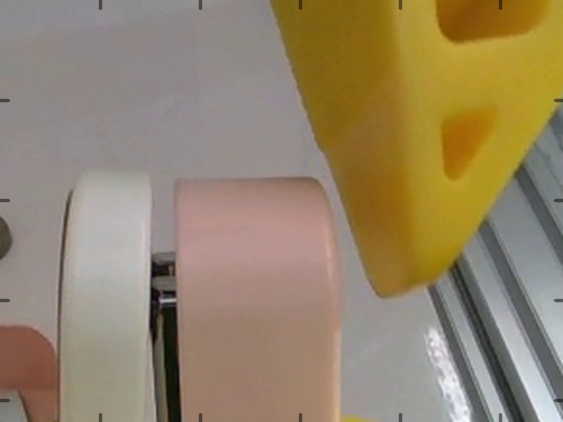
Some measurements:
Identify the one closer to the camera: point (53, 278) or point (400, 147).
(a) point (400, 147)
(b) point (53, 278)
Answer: (a)
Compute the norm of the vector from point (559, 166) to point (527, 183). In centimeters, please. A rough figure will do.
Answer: 2 cm.
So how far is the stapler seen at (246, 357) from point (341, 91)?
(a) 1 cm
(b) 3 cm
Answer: (b)
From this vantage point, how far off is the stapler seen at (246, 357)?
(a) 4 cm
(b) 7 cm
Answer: (b)
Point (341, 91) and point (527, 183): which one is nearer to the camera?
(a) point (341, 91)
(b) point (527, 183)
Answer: (a)
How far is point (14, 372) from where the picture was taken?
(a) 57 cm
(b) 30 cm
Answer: (b)
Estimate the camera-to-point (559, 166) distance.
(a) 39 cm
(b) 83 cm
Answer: (a)
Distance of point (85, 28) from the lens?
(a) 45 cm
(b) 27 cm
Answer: (a)
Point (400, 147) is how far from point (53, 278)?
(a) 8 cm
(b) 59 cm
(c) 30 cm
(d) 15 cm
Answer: (c)
